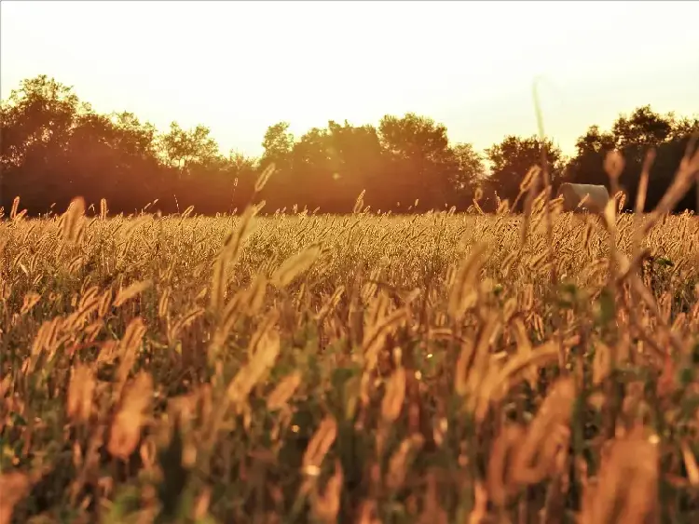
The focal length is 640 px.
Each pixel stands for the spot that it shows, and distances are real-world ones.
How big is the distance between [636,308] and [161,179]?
34.3m

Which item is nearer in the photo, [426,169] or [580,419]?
[580,419]

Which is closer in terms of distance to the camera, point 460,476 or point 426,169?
point 460,476

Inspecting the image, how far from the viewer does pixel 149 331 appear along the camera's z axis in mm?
2213

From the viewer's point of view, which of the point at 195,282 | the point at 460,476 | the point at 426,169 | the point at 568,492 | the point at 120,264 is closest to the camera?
the point at 460,476

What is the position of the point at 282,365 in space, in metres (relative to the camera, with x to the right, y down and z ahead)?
(-0.14, 0.21, 1.32)

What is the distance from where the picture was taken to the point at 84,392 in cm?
104

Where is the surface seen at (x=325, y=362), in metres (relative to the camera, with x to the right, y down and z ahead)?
(-0.05, 0.21, 1.33)

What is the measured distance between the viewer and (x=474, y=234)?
383cm

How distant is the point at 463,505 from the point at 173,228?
4278 millimetres

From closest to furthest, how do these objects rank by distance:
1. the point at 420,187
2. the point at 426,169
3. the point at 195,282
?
the point at 195,282 < the point at 420,187 < the point at 426,169

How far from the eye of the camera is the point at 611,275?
116cm

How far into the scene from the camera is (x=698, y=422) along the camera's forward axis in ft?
4.04

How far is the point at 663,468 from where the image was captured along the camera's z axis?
1137 millimetres

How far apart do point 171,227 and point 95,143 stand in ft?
117

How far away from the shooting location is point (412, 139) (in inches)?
2152

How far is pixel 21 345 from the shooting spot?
2.02m

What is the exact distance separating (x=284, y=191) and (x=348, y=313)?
31.6 meters

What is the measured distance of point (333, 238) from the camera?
13.8 feet

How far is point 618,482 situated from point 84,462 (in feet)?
3.24

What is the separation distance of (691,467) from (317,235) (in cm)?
325

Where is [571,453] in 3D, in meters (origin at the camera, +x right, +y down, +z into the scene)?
(0.44, 0.38, 1.28)
